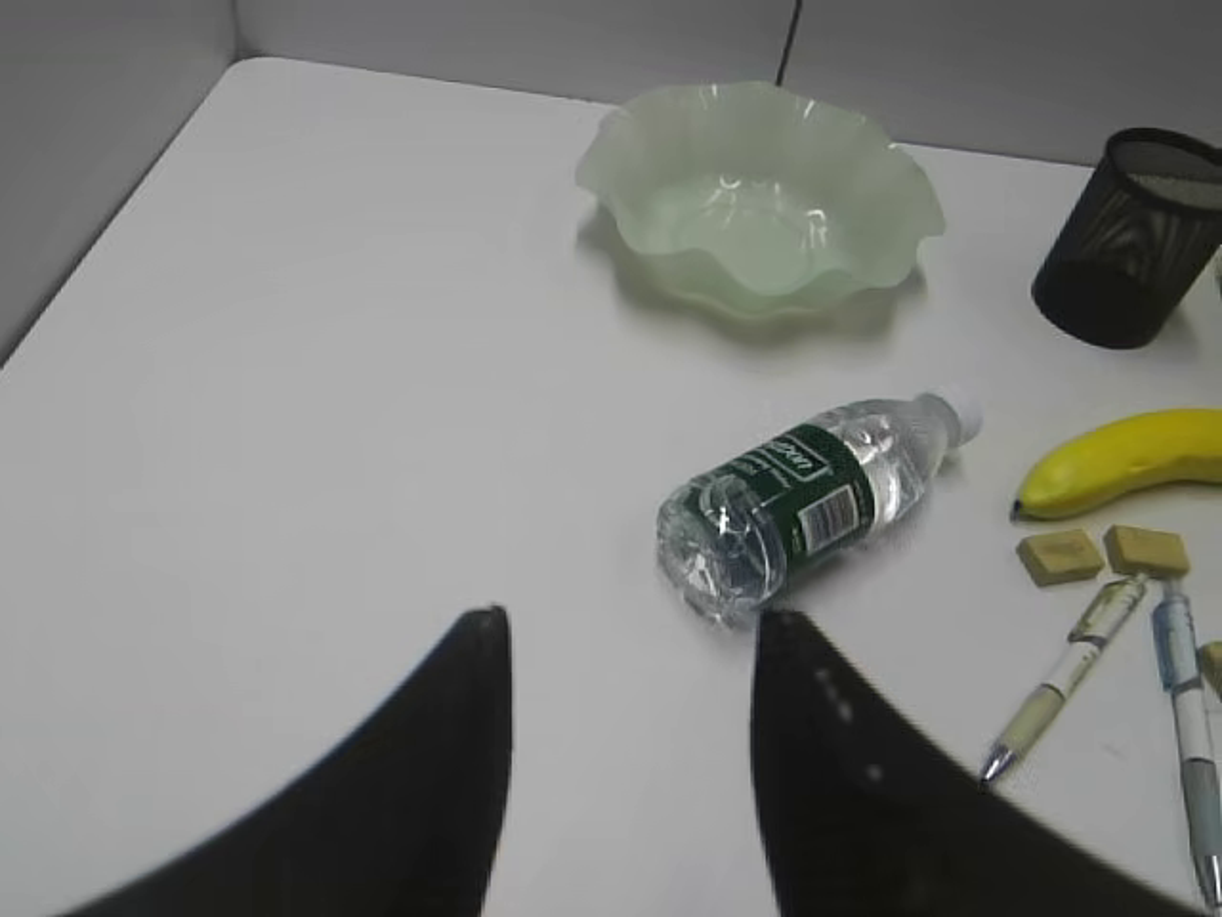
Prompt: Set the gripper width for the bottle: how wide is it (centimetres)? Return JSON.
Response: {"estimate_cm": 6}

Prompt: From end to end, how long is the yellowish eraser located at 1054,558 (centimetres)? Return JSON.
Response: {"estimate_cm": 3}

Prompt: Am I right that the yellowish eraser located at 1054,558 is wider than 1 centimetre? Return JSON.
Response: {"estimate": true}

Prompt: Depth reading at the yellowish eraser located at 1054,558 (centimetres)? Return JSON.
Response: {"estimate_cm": 44}

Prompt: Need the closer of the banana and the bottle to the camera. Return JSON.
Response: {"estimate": "bottle"}

